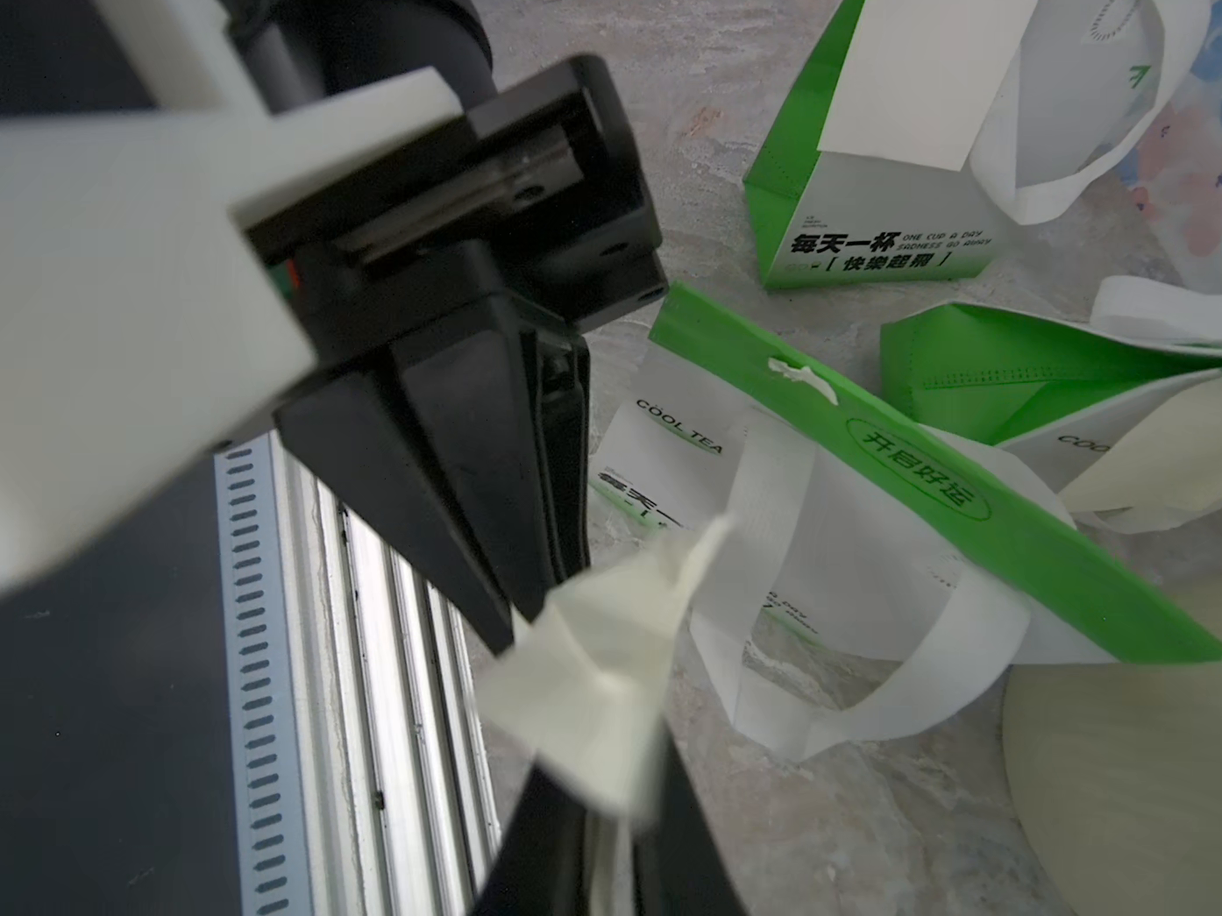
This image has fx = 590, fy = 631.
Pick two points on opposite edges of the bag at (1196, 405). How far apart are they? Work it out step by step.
Physical span ≈ 12.1 cm
Edges: (1177, 287), (1214, 509)
Span in pixels = sqrt((1214 - 1177)^2 + (509 - 287)^2) = 225 px
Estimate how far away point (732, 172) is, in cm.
55.9
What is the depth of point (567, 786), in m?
0.070
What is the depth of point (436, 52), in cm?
10.9
